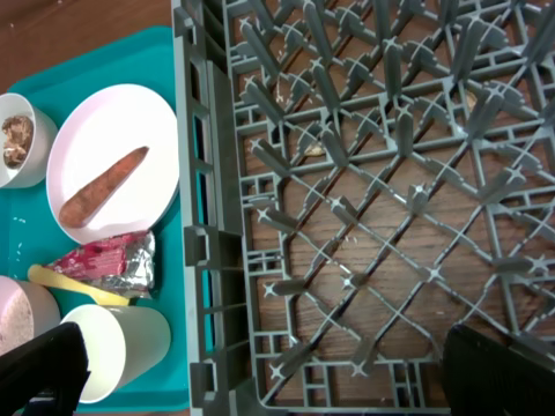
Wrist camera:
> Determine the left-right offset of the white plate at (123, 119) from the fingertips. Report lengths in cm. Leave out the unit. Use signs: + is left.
+16.3
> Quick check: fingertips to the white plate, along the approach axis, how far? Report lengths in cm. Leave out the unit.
36.0
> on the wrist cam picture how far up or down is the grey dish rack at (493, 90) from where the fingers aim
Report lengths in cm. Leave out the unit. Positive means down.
-4.1
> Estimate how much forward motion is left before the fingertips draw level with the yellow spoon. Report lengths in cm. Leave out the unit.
28.4
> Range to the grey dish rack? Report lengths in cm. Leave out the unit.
22.5
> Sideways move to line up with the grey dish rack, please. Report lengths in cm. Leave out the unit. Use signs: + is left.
-13.9
